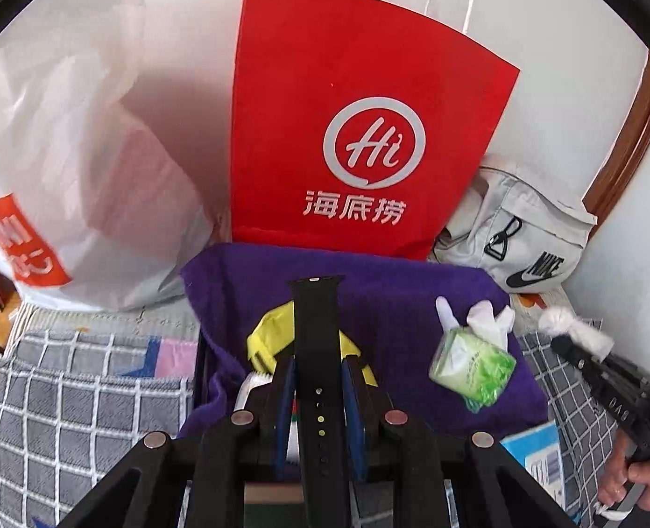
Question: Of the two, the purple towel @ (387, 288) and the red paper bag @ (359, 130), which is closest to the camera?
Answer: The red paper bag.

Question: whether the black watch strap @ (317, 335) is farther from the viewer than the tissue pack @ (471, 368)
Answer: No.

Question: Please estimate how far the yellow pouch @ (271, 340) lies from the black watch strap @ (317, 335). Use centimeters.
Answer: 10.0cm.

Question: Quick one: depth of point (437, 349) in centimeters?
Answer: 25.4cm.

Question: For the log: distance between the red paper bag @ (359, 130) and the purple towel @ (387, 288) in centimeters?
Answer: 17.2cm.

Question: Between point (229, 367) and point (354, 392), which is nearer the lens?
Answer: Point (354, 392).

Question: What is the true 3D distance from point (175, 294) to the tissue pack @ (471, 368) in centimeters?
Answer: 28.7cm.

